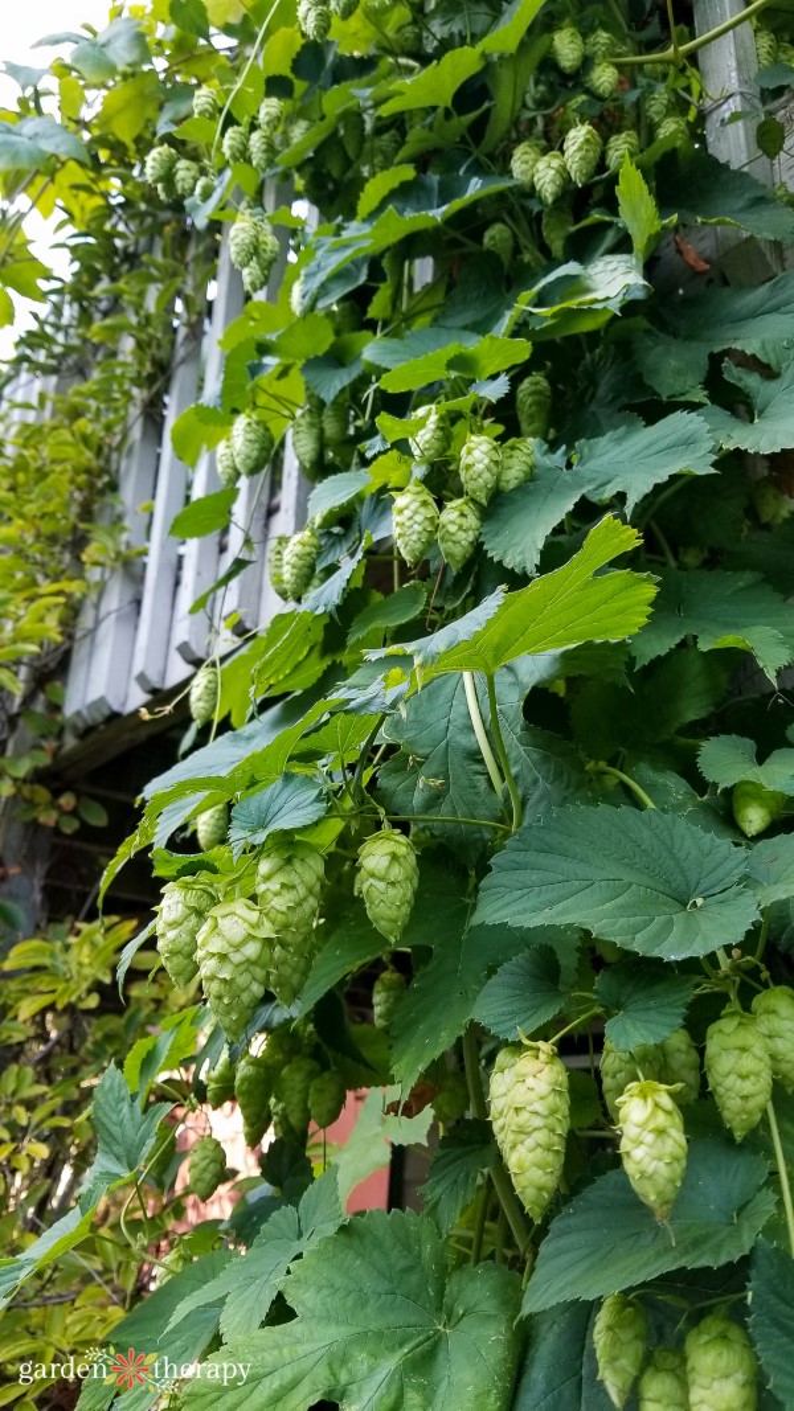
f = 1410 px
What's the straight distance from the hop cone near column 529, row 1120 over to the large green leaf near column 622, row 882? Reply in plain English.

The distance is about 3.6 inches.

the large green leaf near column 622, row 882 or the green stem near column 503, row 753 nearer to camera
Reply in plain English.

The large green leaf, I think.

Tell me the depth offset from the hop cone near column 529, row 1120 to pixel column 118, row 1135. Reply in plain English.

10.0 inches.

Going by depth from the camera, is pixel column 671, row 926 the nearer one relative to pixel column 319, row 556? Return a boolean.

true

Tell me the distance from the viewpoint to pixel column 589, row 110. Reply in plain English.

I'd estimate 32.8 inches.

Give me the direct distance from pixel column 589, row 110 to the green stem near column 503, row 753. Reply in plain English.

roughly 17.7 inches

